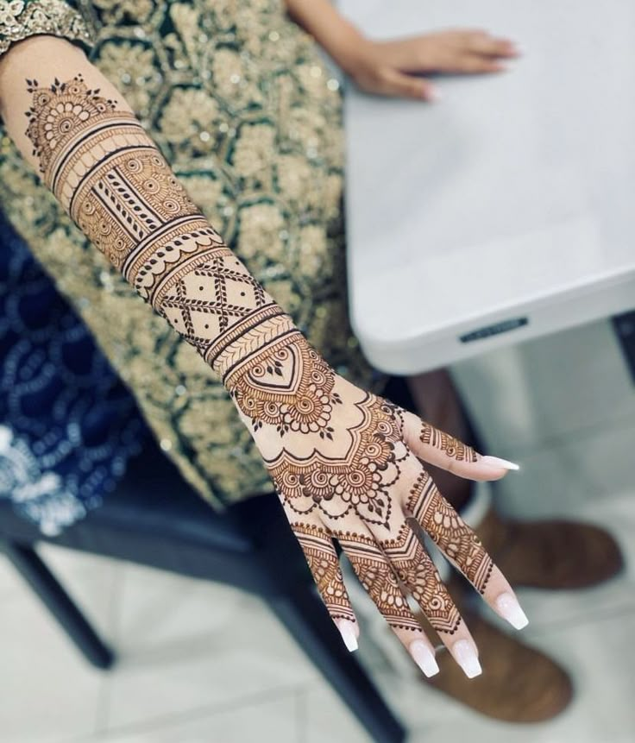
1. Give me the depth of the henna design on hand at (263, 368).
72.6 cm.
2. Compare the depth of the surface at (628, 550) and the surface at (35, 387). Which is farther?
The surface at (628, 550).
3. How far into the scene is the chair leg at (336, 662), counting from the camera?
111.0 cm.
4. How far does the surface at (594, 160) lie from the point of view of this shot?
83.8 cm.
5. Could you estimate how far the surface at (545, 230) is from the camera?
82.2 cm.
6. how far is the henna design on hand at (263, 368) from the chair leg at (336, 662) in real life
46.6 cm.
